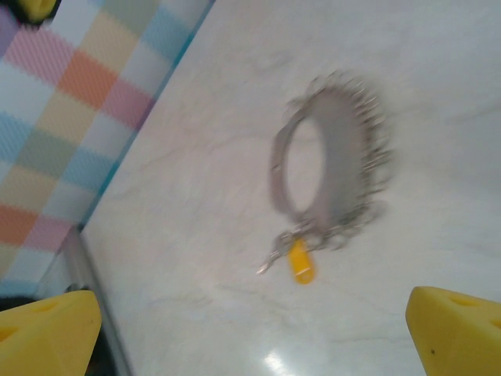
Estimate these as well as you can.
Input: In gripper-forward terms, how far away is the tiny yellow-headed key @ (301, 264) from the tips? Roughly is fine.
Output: 17 centimetres.
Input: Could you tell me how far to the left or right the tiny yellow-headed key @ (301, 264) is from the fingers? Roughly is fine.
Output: 5 centimetres right.
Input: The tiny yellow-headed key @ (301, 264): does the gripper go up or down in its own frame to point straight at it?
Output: Down.
